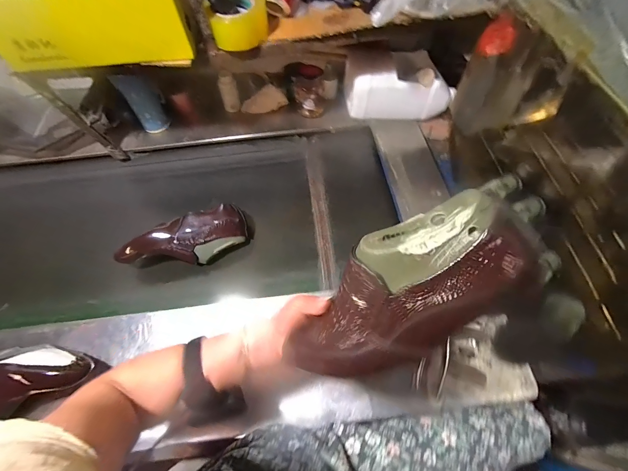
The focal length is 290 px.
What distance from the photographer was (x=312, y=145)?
832 mm

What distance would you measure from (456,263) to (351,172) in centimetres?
64.3

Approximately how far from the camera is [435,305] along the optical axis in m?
0.24

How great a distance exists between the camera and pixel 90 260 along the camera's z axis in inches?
52.28

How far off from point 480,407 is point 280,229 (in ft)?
1.77

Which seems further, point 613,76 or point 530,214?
point 530,214

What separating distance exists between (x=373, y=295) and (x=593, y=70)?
52.3 cm

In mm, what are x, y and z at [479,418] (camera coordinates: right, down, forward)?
(256, 283, 453)

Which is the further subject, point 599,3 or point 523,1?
point 523,1

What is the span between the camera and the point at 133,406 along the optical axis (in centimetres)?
32.2

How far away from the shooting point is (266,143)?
83.3cm

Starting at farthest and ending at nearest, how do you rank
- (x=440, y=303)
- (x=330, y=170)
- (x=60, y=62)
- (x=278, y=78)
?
(x=278, y=78) > (x=330, y=170) > (x=60, y=62) > (x=440, y=303)

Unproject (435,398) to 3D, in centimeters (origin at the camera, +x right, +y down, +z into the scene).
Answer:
(20.1, 27.0, 48.5)

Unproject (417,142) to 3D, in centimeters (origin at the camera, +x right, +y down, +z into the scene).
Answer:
(29.2, -26.2, 82.5)

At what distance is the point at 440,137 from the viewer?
0.86m

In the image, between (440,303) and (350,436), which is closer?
(440,303)

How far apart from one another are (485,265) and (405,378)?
35.8cm

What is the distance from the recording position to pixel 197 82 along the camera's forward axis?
0.82 metres

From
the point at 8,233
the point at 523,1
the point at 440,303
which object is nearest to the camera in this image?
the point at 440,303

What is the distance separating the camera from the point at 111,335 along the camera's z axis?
548mm

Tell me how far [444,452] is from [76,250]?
1.49 meters

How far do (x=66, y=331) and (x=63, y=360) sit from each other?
108 millimetres

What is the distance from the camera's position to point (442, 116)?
2.802 feet
